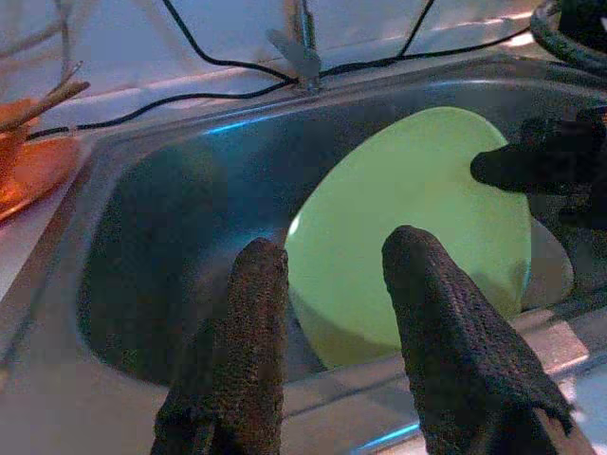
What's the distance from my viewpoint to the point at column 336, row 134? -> 475 millimetres
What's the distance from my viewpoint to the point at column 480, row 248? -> 227 millimetres
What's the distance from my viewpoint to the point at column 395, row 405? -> 137 millimetres
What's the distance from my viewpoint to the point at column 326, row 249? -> 348 millimetres
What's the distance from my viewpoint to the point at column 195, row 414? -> 56 millimetres
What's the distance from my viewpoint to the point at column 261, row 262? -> 89 millimetres
